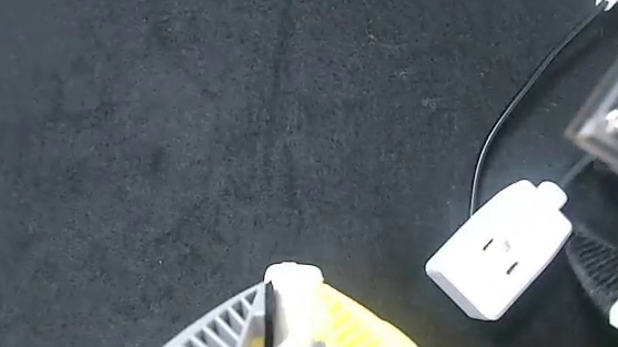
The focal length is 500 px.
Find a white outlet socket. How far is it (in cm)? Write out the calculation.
Position in the image: (500, 263)
Endpoints: (452, 300), (563, 189)
Size in the image = √((563 − 452)² + (300 − 189)²) = 157 px
Real size ≈ 6.1 cm
Distance from the camera = focal length × real size ÷ size in the image = 500 × 6.1 ÷ 157 = 19.4 cm
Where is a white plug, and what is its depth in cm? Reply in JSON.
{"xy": [290, 343], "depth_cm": 12.6}
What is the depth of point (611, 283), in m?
0.17
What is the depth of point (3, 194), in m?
0.23
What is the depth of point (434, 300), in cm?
20.3
